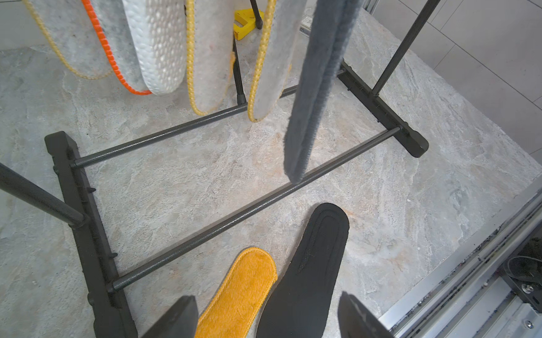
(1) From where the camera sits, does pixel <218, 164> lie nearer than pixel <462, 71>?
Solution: yes
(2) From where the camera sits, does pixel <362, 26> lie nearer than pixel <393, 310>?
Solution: no
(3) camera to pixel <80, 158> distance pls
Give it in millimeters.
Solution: 315 mm
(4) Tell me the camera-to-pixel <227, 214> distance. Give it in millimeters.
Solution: 311 mm
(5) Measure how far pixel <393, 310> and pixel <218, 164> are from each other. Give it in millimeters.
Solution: 335 mm
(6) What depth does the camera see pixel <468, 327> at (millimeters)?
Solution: 287 mm
